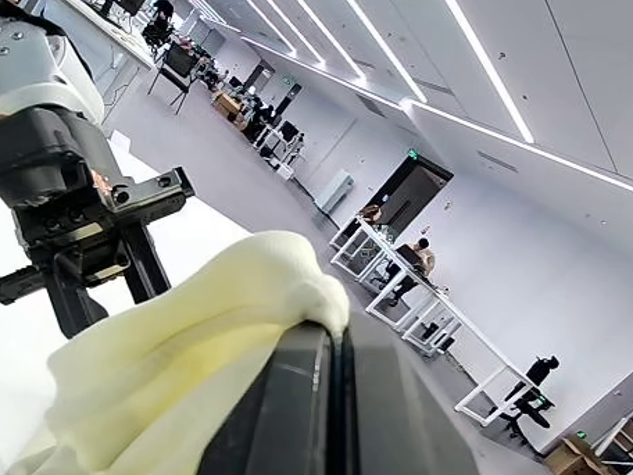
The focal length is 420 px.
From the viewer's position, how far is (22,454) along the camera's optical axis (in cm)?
22.4

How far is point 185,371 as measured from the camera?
0.413 ft

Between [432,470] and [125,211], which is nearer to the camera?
[432,470]

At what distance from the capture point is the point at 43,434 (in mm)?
242

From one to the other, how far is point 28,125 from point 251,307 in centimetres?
14.1

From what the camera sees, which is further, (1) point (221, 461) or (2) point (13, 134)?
(2) point (13, 134)

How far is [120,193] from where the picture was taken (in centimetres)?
23.0

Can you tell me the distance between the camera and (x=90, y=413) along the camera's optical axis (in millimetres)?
137

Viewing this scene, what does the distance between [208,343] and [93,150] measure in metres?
0.16

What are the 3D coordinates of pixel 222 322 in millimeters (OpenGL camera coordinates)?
(-26, -23, -115)

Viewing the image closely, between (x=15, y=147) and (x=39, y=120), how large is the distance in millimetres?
15

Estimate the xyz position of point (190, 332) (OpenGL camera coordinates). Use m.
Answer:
(-0.037, -0.028, -0.123)

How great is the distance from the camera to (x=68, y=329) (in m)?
0.21

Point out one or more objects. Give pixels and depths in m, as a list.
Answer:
- fabric (175,359): 0.127 m

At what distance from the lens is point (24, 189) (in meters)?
0.19

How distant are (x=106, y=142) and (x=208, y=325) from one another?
0.18m

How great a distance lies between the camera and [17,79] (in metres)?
0.24

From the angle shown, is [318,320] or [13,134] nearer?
[318,320]
